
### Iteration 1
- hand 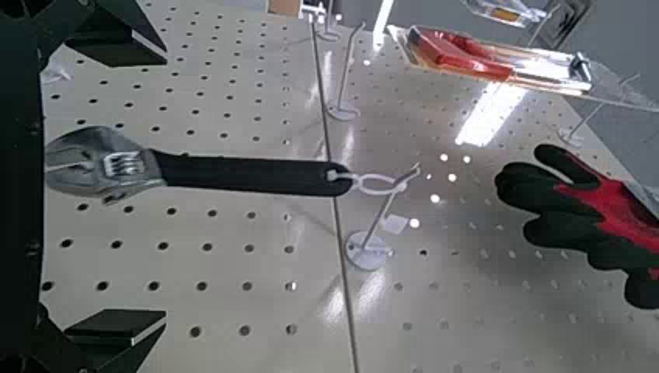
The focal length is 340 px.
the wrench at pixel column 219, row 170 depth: 16.9 centimetres
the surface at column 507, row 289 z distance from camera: 27.2 centimetres
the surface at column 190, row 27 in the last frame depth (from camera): 41.3 centimetres

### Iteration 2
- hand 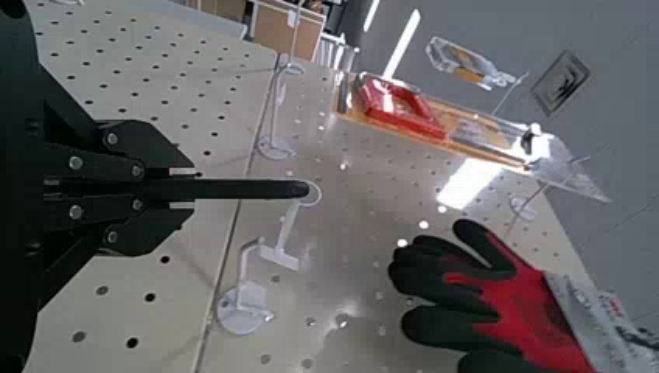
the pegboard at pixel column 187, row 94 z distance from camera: 36.5 centimetres
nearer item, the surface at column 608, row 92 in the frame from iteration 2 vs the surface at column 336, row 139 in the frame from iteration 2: The surface at column 336, row 139 in the frame from iteration 2

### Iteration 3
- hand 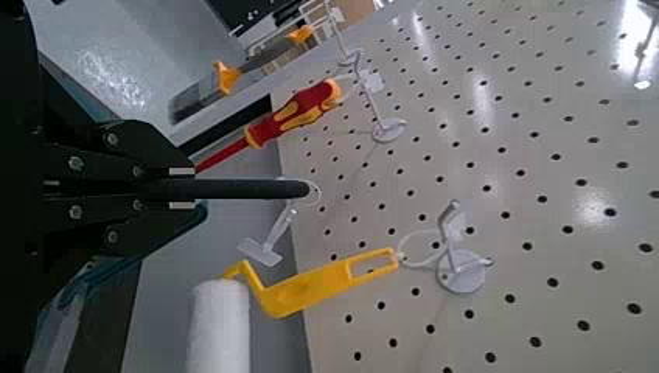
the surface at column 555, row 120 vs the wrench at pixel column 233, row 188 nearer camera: The wrench at pixel column 233, row 188
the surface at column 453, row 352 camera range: 22.4 centimetres
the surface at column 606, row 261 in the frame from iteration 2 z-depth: 141.1 centimetres

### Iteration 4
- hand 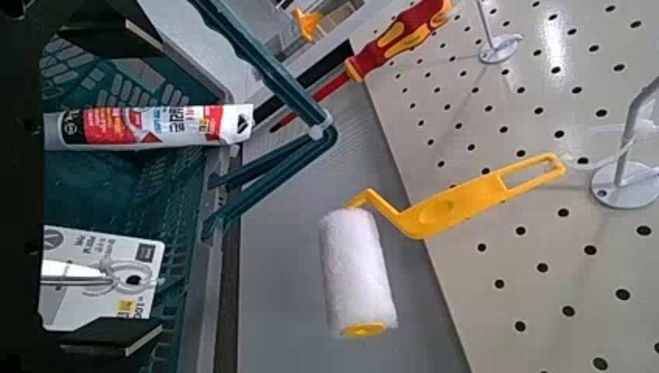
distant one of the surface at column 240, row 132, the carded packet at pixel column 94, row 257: The surface at column 240, row 132
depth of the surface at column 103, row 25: 10.5 centimetres
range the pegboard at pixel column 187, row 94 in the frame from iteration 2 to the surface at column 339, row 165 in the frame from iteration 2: 18.3 centimetres
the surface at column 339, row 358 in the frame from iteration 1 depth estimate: 21.1 centimetres
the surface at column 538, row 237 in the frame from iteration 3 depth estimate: 23.9 centimetres
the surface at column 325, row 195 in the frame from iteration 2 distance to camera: 33.3 centimetres
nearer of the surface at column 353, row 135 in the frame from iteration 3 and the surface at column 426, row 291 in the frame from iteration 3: The surface at column 426, row 291 in the frame from iteration 3
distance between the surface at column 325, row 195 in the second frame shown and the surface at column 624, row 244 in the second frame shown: 158.4 centimetres
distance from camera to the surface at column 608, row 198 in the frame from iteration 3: 23.3 centimetres
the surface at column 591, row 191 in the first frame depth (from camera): 26.6 centimetres
